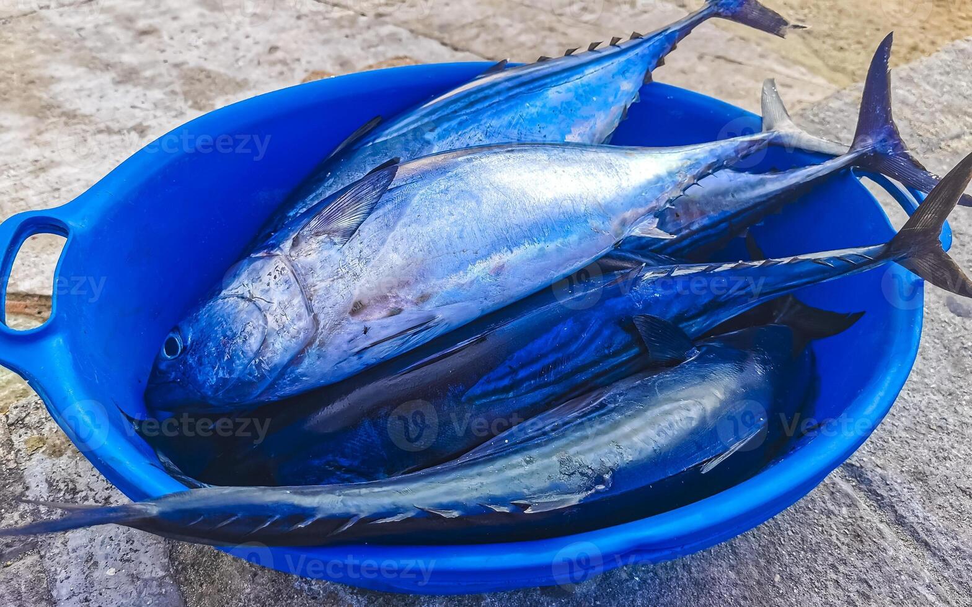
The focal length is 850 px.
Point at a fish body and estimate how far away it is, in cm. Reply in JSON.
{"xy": [532, 465], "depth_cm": 55.2}
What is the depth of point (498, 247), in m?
0.644
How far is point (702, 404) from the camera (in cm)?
60.2
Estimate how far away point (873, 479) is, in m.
0.784
